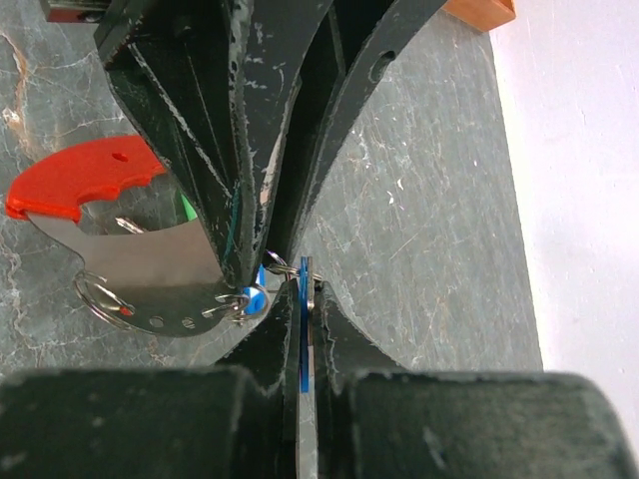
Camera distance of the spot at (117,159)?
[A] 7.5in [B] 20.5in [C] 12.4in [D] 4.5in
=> [A]
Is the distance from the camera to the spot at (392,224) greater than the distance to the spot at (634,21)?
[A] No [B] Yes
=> [A]
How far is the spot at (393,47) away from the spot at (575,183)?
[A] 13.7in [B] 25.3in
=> [B]
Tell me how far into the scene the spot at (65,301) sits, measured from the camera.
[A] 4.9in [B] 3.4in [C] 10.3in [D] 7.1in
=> [D]
